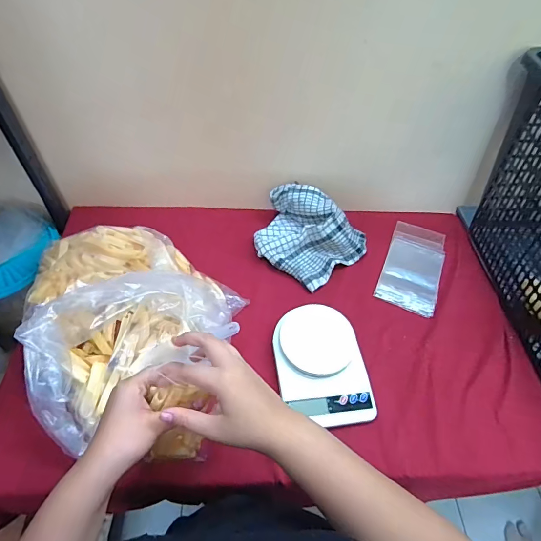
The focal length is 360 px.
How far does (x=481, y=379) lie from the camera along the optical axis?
549 mm

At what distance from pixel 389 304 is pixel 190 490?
0.413 meters

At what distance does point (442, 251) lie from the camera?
711mm

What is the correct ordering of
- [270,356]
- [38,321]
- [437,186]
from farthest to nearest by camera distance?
1. [437,186]
2. [270,356]
3. [38,321]

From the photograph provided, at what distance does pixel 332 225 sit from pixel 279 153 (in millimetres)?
295

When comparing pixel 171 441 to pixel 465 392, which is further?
pixel 465 392

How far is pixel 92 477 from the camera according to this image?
1.050 feet

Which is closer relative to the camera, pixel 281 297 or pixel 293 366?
pixel 293 366

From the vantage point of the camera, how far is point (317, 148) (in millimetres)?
845

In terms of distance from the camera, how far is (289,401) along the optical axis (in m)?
0.503

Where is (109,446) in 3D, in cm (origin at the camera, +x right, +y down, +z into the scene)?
(-14.7, 16.0, 33.2)

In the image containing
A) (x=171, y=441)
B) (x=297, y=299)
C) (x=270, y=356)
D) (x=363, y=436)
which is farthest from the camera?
(x=297, y=299)

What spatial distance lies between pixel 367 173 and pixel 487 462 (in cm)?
60.0

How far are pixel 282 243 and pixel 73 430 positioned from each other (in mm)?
416

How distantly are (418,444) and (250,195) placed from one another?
622 mm

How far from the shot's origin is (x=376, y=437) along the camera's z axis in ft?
1.609

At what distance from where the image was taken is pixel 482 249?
0.665m

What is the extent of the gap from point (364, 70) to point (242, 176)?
345mm

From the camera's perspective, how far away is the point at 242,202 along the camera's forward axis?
88.1 centimetres

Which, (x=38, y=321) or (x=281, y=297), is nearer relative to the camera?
(x=38, y=321)

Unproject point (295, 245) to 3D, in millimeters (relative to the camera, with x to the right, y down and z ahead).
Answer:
(45, -46, 665)

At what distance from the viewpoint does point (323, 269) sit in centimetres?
66.1

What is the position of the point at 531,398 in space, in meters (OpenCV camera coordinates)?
(0.379, 0.186, 0.528)
